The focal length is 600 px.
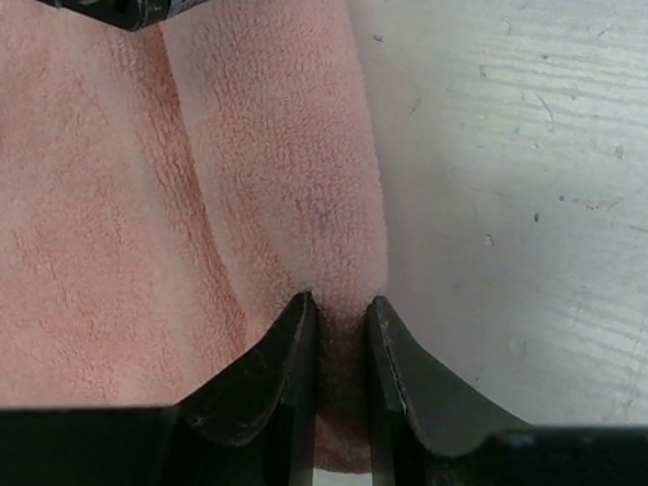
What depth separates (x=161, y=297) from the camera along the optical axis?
0.600ft

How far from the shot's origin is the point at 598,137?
0.15 meters

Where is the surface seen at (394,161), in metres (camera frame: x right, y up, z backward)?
(0.020, 0.023, -0.169)

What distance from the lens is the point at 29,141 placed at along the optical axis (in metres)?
0.19

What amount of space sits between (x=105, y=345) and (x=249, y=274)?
63mm

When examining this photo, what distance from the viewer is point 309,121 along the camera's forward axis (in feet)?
0.51

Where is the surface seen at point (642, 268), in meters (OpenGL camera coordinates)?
(0.084, -0.007, -0.153)

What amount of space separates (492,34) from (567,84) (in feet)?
0.08

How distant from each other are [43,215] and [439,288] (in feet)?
0.42

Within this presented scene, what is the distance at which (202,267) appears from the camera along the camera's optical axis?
0.569ft

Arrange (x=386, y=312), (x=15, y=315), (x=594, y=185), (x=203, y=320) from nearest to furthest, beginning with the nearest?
1. (x=386, y=312)
2. (x=594, y=185)
3. (x=203, y=320)
4. (x=15, y=315)

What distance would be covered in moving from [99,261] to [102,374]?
0.124ft

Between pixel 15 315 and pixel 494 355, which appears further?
pixel 15 315

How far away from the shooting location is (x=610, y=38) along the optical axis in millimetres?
148

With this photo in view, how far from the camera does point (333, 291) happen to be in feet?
0.49

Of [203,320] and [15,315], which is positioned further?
[15,315]

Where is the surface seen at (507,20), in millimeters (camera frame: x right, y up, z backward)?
(49, 59, -156)

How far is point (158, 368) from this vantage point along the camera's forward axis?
18.8cm

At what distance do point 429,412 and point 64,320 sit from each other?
15.3cm

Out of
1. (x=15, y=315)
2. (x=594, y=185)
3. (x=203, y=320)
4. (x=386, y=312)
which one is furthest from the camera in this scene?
(x=15, y=315)

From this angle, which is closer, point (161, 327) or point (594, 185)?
point (594, 185)

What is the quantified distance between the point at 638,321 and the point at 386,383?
96 mm

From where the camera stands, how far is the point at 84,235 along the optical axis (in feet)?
0.62
